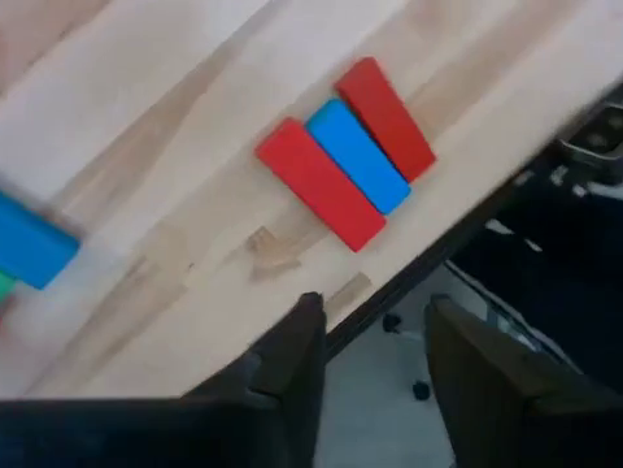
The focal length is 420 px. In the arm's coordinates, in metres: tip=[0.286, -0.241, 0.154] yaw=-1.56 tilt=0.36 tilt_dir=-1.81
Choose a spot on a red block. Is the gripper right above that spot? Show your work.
Red block: at (290, 151)
Spot straight below the gripper: (268, 169)
Offset right in the image ≈ 0.012 m
Offset up in the image ≈ 0.009 m
Image right, in the arm's axes = (cos(yaw), sin(yaw)) = (cos(-1.56), sin(-1.56)) = (0.011, -1.000)
Image up, in the arm's axes = (-sin(yaw), cos(yaw)) = (1.000, 0.011)
Move = offset right * image right + offset up * image up = 0.012 * (0.011, -1.000) + 0.009 * (1.000, 0.011) = (0.009, -0.012) m
Goal = tip + move = (0.286, -0.241) + (0.009, -0.012) = (0.295, -0.253) m
Distance to move = sqrt(0.009^2 + (-0.012)^2) = 0.015 m
Lined up (within 0.02 m)? 0.015 < 0.02, so yes
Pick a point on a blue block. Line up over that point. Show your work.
Blue block: at (332, 125)
Spot straight below the gripper: (268, 169)
Offset right in the image ≈ 0.037 m
Offset up in the image ≈ 0.022 m
Image right, in the arm's axes = (cos(yaw), sin(yaw)) = (cos(-1.56), sin(-1.56)) = (0.011, -1.000)
Image up, in the arm's axes = (-sin(yaw), cos(yaw)) = (1.000, 0.011)
Move = offset right * image right + offset up * image up = 0.037 * (0.011, -1.000) + 0.022 * (1.000, 0.011) = (0.022, -0.037) m
Goal = tip + move = (0.286, -0.241) + (0.022, -0.037) = (0.308, -0.278) m
Distance to move = sqrt(0.022^2 + (-0.037)^2) = 0.043 m
Already lined up (within 0.02 m)? 0.043 >= 0.02, so no
